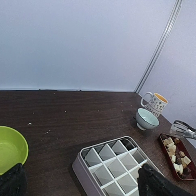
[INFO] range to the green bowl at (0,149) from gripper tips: 25cm
